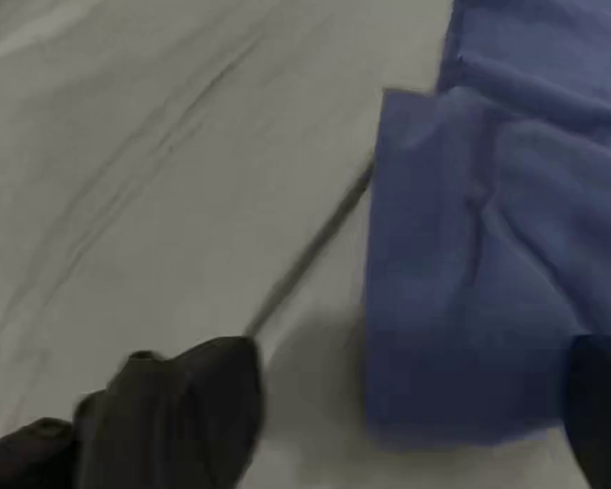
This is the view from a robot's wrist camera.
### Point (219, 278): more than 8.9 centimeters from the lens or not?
yes

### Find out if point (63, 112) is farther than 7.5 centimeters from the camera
yes

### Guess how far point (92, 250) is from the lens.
14.2 centimeters

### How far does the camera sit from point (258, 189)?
14.8 centimeters

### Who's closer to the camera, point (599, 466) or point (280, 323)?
point (599, 466)

